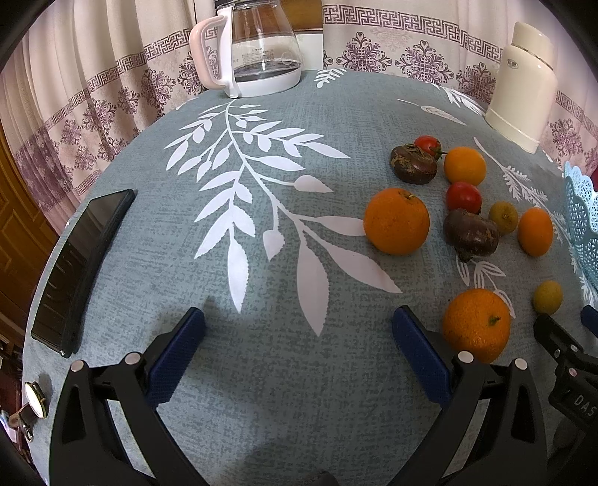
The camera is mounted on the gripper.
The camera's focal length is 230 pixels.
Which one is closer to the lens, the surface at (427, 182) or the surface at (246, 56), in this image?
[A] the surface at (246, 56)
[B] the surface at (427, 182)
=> [B]
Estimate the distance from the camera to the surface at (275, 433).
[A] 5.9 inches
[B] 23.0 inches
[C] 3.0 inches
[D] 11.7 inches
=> [C]
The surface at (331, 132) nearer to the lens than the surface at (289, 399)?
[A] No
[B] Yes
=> [A]
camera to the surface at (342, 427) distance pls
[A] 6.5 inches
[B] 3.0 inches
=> [B]
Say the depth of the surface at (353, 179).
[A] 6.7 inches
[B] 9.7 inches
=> [A]
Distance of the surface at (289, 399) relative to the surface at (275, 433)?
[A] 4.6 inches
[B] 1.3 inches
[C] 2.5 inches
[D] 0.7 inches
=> [D]
